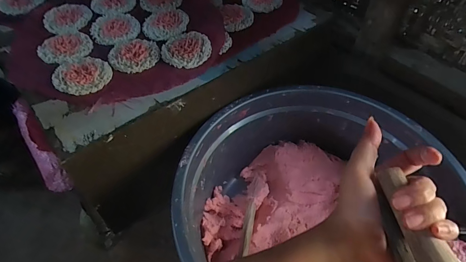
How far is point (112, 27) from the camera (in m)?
0.525
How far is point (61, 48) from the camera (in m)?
0.492
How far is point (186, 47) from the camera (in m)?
0.486
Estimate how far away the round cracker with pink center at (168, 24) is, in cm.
53.6
